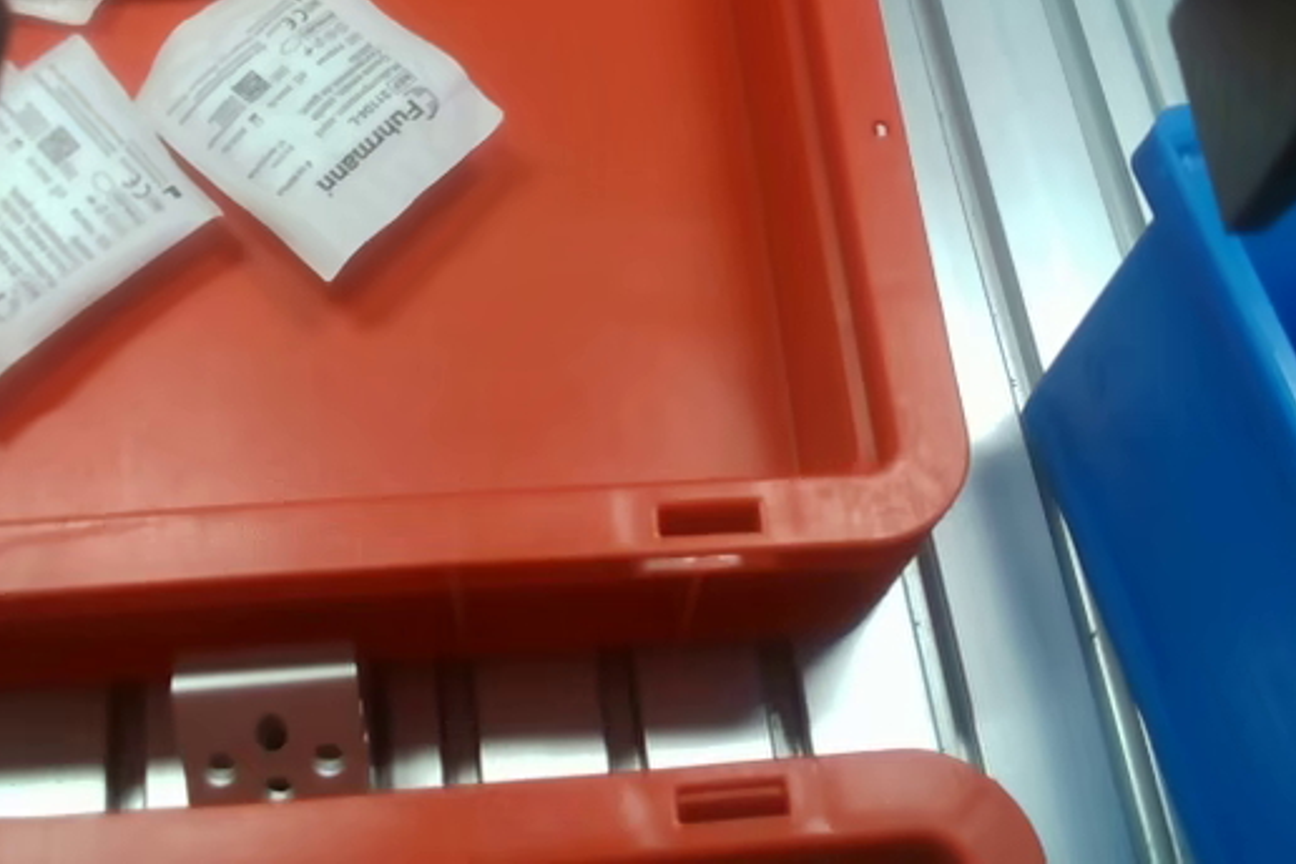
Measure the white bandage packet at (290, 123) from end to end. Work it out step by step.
True size ≈ 6.8 cm
Edges: (224, 189), (393, 21)
Apparent size = √((393 - 224)² + (189 - 21)²) = 238 px
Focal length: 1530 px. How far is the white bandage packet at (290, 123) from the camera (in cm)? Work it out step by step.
Depth = focal length × true size / apparent size = 1530 × 6.8 / 238 = 43.7 cm
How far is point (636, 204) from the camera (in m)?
0.44
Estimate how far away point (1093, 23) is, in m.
0.47
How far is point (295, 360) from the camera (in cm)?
41.3
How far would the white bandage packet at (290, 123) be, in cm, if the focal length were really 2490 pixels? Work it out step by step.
Depth = focal length × true size / apparent size = 2490 × 6.8 / 238 = 71.1 cm
